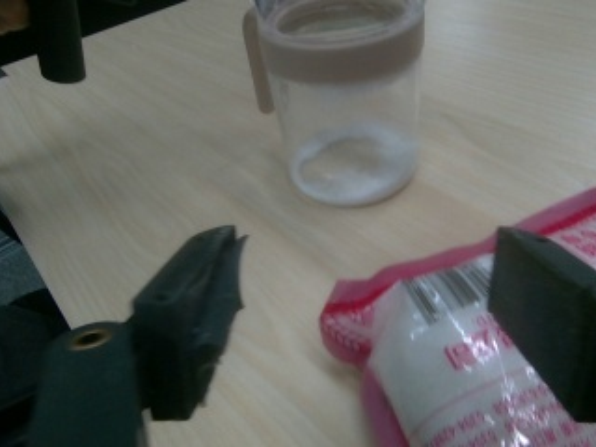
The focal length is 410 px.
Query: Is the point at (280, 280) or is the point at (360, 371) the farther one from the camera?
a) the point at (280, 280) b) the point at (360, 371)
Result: a
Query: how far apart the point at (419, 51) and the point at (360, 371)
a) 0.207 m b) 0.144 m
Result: b
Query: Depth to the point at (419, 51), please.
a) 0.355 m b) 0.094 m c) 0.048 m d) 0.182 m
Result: d
